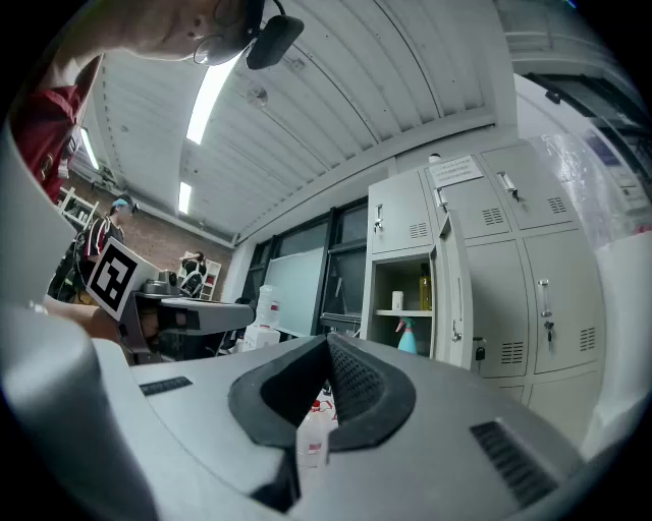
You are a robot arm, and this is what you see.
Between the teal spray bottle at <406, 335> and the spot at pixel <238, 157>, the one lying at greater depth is the spot at pixel <238, 157>.
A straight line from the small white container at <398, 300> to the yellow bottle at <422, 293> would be 0.10 m long.
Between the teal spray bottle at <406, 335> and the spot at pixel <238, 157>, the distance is 2.66 m.
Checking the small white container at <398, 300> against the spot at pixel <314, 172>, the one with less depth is the small white container at <398, 300>.
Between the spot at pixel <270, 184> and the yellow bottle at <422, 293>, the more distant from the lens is the spot at pixel <270, 184>.
